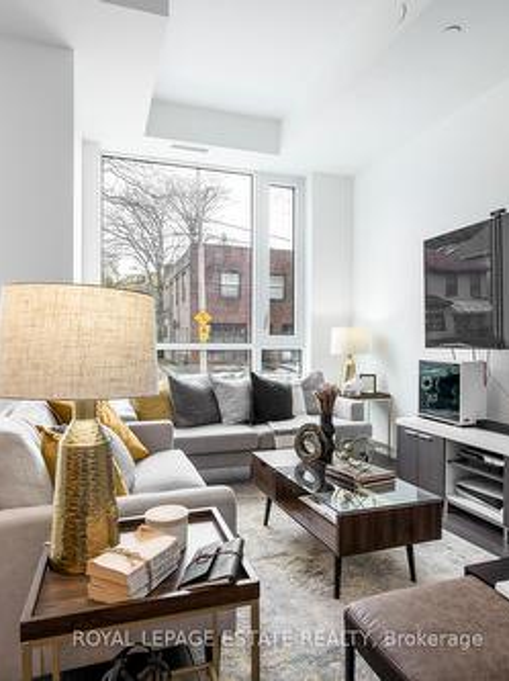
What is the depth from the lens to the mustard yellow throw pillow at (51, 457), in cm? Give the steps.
Edges: (36, 426), (128, 494)
Actual size parallel to the image plane: about 43.2 cm
Size in the image = sqrt((128 - 36)^2 + (494 - 426)^2) = 114 px
Focal length: about 480 px
Distance from the camera = focal length * actual size / size in the image = 480 * 43.2 / 114 = 181.9 cm
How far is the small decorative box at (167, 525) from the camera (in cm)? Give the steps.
Edges: (182, 505), (182, 549)
Actual size parallel to the image plane: about 12.6 cm
Size in the image = 549 - 505 = 44 px
Distance from the camera = focal length * actual size / size in the image = 480 * 12.6 / 44 = 137.5 cm
